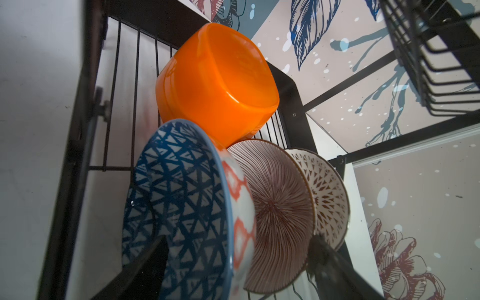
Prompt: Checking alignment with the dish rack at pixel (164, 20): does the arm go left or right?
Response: Left

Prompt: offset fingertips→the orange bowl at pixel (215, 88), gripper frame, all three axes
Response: Left: 1.6 centimeters, up: 6.7 centimeters and forward: 7.7 centimeters

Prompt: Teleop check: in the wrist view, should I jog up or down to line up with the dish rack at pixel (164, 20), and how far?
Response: Up: 12.1 centimeters

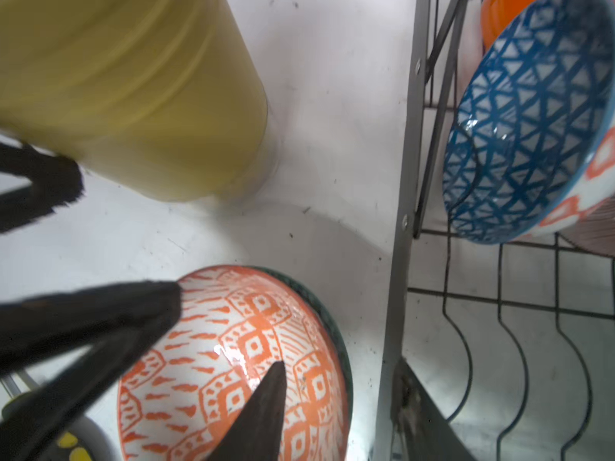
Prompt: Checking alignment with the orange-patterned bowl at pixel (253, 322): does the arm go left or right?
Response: Left

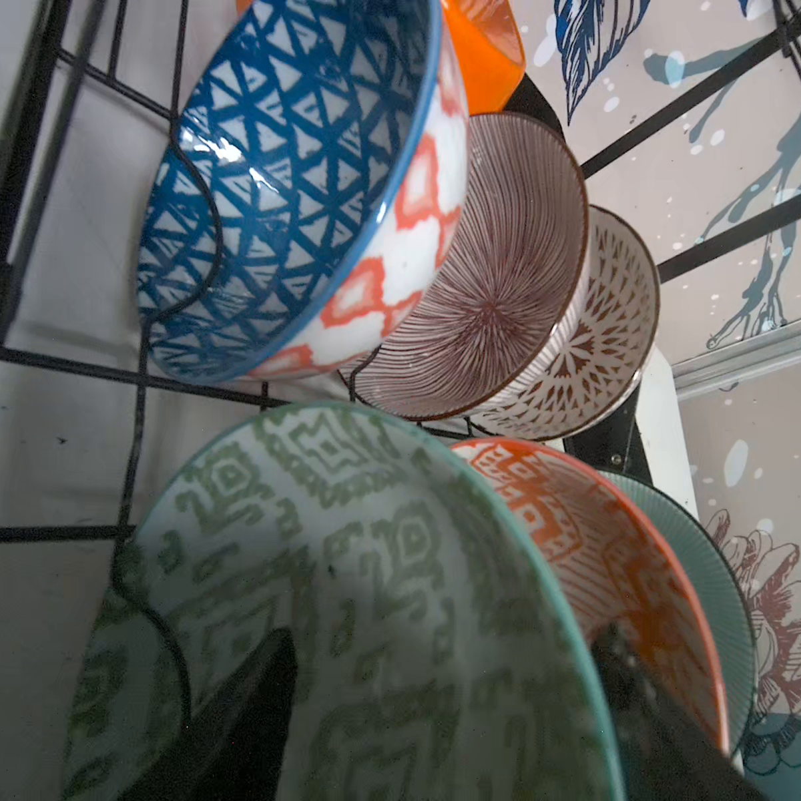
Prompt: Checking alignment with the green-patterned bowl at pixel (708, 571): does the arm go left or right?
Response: Right

